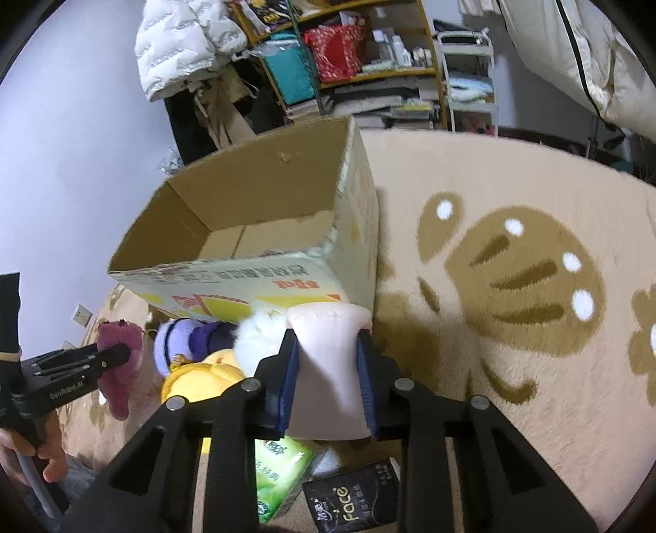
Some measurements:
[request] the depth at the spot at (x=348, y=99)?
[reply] It's roughly 34.9 inches from the lens.
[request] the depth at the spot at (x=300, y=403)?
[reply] It's roughly 4.0 inches from the lens.
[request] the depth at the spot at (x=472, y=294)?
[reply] It's roughly 6.9 inches from the lens.
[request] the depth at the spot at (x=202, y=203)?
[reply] It's roughly 11.2 inches from the lens.
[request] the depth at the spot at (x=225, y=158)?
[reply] It's roughly 8.9 inches from the lens.
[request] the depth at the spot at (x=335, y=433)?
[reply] It's roughly 3.8 inches from the lens.
